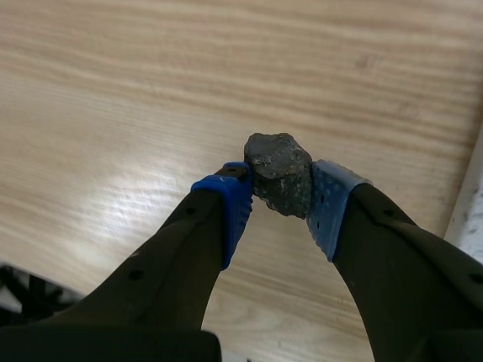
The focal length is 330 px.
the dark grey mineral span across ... 22 mm
